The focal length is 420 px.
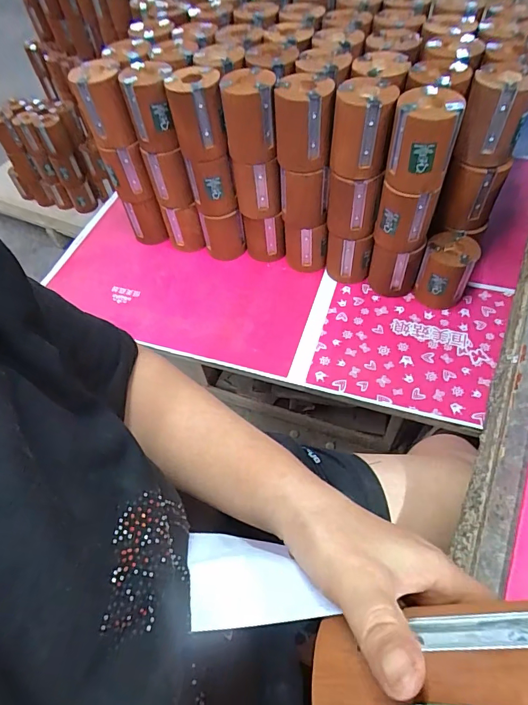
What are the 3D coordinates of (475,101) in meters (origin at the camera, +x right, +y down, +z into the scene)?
(0.290, -0.344, 0.576)

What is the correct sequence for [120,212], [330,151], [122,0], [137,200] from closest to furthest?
[330,151], [137,200], [120,212], [122,0]

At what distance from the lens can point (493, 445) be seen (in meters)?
0.350

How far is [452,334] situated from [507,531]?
428 mm

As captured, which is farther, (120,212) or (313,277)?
(120,212)

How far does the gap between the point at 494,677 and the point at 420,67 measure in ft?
2.219

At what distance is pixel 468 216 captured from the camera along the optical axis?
2.164 feet

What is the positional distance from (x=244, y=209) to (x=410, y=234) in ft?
0.912

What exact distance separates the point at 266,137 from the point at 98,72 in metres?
0.273

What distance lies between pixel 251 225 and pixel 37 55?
1.475m

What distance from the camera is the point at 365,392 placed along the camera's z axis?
626 mm

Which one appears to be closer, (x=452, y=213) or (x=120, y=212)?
(x=452, y=213)

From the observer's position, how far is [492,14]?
708 millimetres

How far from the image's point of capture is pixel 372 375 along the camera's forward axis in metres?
0.643

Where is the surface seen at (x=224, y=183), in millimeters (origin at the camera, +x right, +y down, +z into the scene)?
(-64, -276, 685)

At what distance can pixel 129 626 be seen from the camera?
0.162 metres

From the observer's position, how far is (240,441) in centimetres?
24.5

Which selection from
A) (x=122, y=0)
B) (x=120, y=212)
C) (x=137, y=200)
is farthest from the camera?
(x=122, y=0)

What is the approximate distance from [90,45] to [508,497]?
1.750m

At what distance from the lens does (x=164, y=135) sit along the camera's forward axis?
0.648 m

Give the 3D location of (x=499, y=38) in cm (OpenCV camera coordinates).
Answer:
(34.7, -46.2, 61.7)

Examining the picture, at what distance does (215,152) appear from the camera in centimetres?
63.7
